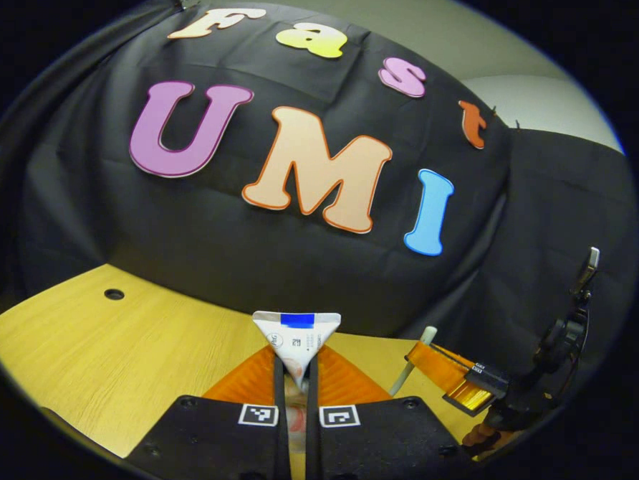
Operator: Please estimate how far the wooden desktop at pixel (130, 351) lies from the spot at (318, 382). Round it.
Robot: Around 39 cm
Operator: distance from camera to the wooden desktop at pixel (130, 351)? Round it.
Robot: Around 25 cm
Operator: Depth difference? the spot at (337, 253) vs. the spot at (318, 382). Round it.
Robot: Around 48 cm
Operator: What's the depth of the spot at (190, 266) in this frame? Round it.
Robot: Around 49 cm
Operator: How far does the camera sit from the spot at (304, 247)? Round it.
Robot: Around 54 cm
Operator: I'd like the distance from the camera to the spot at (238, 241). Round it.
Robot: Around 50 cm
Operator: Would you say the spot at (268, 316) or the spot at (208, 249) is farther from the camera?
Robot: The spot at (208, 249)
